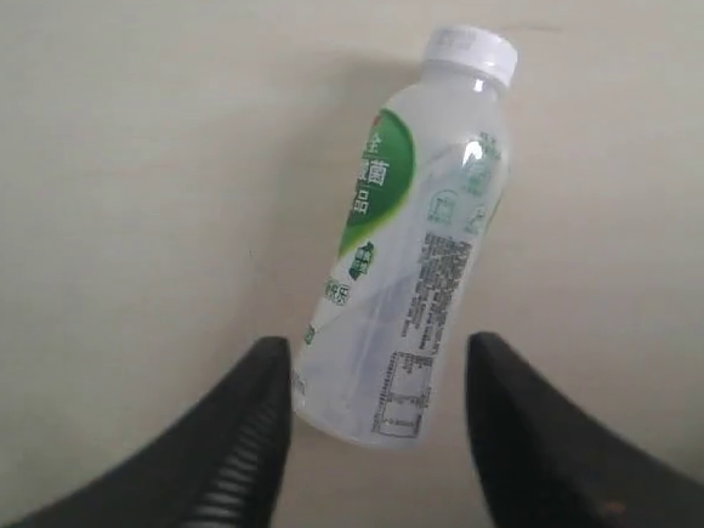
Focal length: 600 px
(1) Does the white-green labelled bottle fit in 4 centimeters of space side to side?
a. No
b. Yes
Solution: a
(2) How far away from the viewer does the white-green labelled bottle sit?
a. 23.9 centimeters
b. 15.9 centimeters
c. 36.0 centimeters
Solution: a
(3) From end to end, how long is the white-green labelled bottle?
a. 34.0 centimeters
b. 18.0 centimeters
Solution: b
